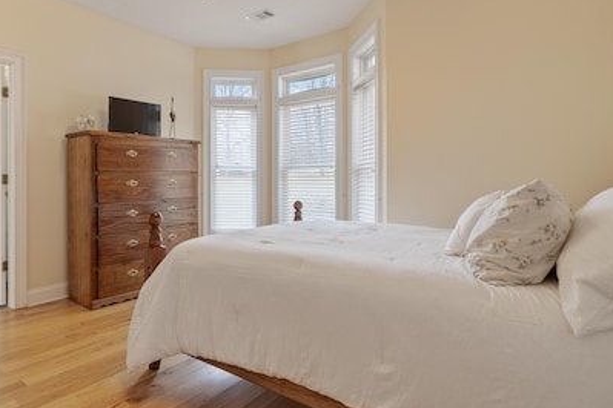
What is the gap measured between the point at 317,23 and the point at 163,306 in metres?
3.25

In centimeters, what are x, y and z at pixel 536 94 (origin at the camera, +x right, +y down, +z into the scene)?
(147, -74, 255)

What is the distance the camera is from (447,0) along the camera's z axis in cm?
276

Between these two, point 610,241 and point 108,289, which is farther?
point 108,289

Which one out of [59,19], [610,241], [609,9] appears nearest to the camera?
[610,241]

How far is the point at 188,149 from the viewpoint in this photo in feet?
11.8

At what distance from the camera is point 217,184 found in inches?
178

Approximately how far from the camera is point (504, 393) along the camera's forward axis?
113 centimetres

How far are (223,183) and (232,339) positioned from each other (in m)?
3.12

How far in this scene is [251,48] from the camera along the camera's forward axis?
439 cm

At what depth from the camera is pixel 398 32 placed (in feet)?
9.74

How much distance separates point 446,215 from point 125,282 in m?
2.72

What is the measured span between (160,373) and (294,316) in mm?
1057

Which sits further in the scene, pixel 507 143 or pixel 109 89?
pixel 109 89

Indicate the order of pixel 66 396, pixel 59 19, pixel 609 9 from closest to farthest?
1. pixel 66 396
2. pixel 609 9
3. pixel 59 19

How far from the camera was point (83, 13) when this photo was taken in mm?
3111

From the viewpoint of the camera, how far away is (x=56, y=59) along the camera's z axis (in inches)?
116

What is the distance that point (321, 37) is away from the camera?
4.11 meters

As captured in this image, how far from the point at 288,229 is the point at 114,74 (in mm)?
2613

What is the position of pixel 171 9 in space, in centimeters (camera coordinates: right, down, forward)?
(-132, -188, 325)

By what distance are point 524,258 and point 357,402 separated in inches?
29.2

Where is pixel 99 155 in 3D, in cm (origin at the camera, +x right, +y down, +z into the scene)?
(-177, -42, 289)

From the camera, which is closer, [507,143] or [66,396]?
[66,396]
